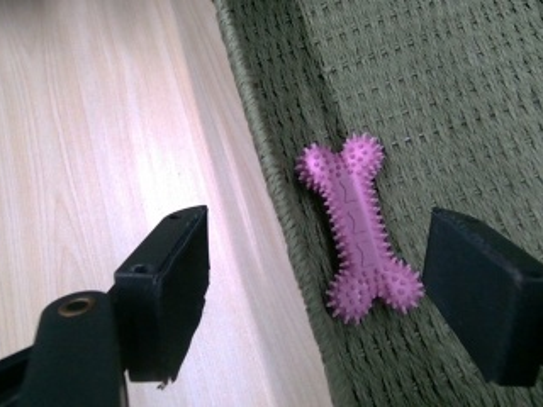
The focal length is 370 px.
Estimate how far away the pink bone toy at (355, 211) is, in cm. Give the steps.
Physical span ≈ 9.6 cm
Edge pixels: (341, 150), (376, 300)
Apparent span = √((376 − 341)² + (300 − 150)²) = 154 px
Depth = focal length × physical span ÷ apparent span = 370 × 9.6 ÷ 154 = 23.1 cm
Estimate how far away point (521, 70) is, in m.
0.268
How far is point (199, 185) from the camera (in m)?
0.282
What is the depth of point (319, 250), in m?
0.255
